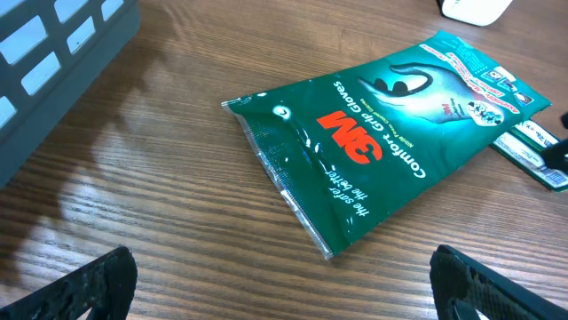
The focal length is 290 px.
Q1. Would the gripper have to move left or right to meet the green bag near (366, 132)?
A1. Right

Q2. If the hand keeps moving straight where it points, how far until the fingertips are level with the green bag?
A2. ~149 millimeters

